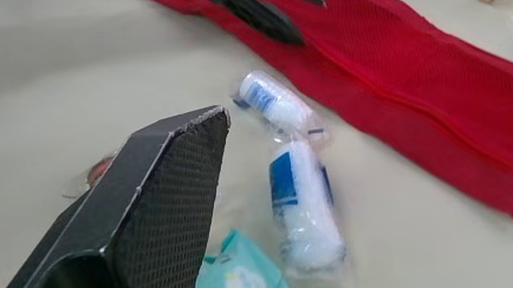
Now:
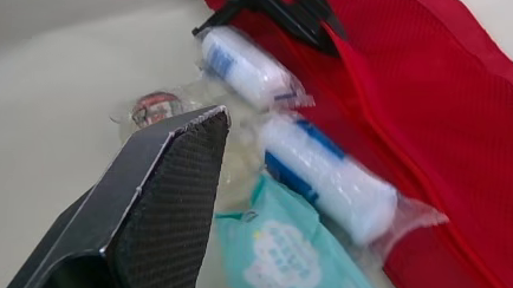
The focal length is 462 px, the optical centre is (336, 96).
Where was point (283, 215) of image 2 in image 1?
[251, 264]
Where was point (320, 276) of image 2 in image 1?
out of view
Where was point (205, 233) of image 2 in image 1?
on the gripper
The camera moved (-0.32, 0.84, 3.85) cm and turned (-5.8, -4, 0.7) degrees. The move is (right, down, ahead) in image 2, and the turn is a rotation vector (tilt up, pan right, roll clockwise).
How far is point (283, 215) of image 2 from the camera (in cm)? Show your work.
Same point in image 1: (251, 264)
Lens distortion: small
Corrected for the turn = (251, 264) rotated by (5.8, 4, -0.7) degrees = (288, 212)
Parallax in x = 288 − 283 = 5 px, too small to triangulate
Depth ≈ 21.9 cm
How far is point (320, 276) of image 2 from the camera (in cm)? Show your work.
Same point in image 1: out of view, so can't triangulate
Depth ≈ 20.3 cm
